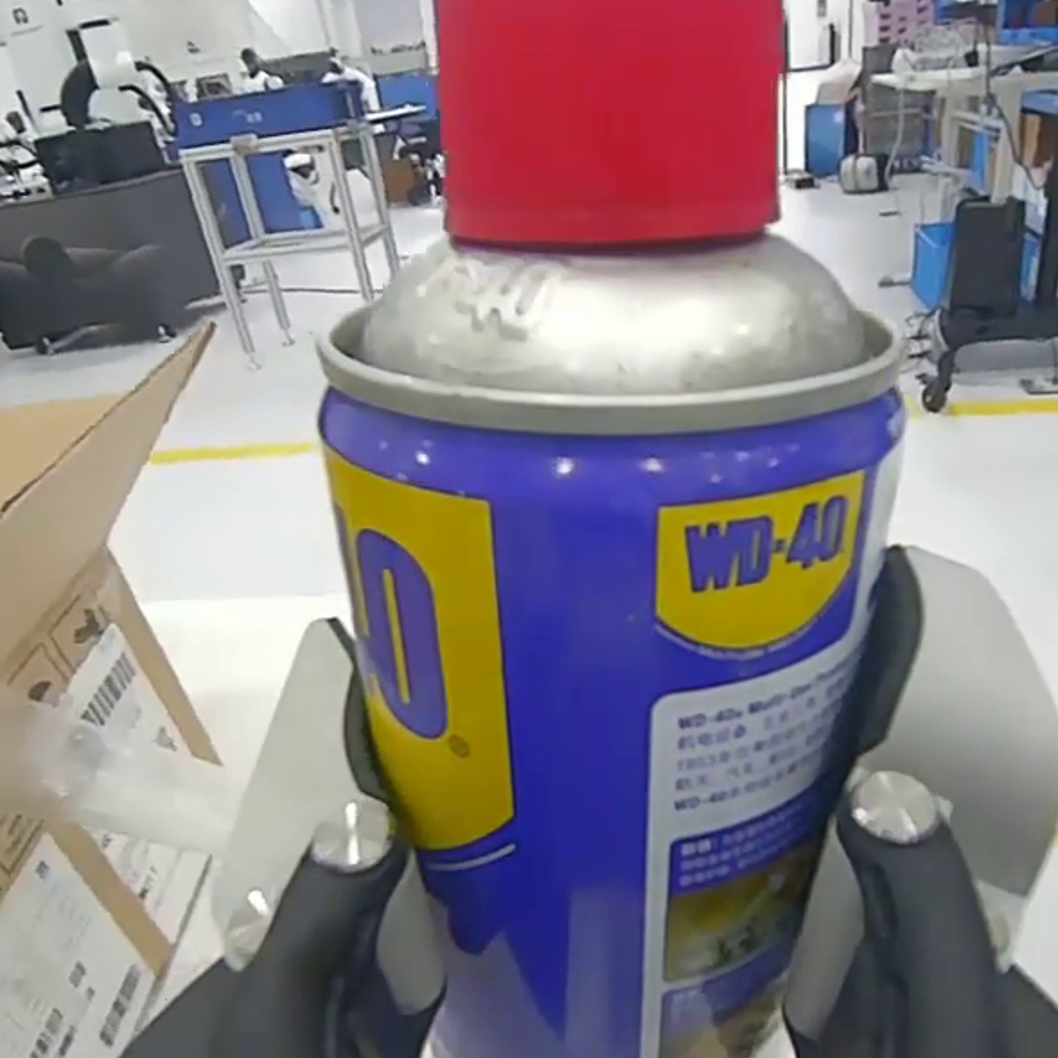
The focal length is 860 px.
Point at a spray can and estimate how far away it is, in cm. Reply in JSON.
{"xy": [609, 435], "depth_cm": 7.3}
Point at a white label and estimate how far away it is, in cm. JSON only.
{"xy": [51, 988], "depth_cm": 31.8}
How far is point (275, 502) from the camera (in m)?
2.534
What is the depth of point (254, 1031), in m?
0.069
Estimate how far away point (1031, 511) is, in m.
1.875
